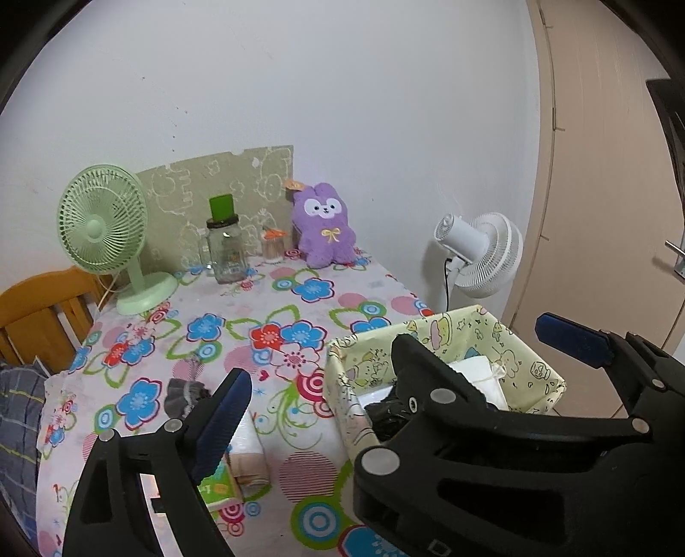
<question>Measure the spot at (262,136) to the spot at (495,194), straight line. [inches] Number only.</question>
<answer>34.6</answer>
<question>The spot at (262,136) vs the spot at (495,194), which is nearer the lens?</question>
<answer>spot at (262,136)</answer>
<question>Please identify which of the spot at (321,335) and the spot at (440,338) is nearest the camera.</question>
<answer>spot at (440,338)</answer>
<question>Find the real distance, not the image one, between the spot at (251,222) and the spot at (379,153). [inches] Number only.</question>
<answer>15.8</answer>
